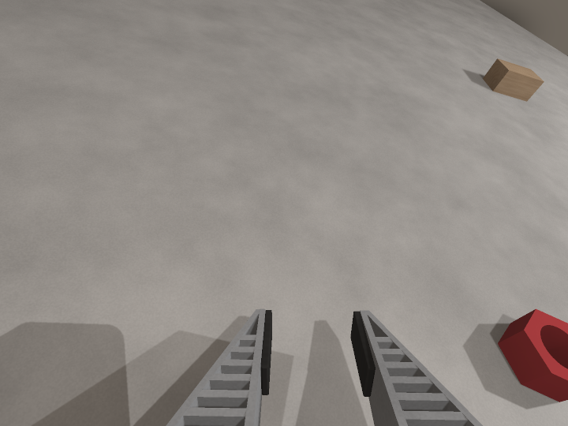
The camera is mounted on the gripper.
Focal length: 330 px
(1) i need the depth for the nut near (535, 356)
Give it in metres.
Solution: ~0.146 metres
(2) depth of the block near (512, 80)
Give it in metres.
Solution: ~0.406 metres
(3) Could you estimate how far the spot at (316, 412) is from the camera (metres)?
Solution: ~0.121 metres
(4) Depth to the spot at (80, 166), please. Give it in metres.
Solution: ~0.168 metres
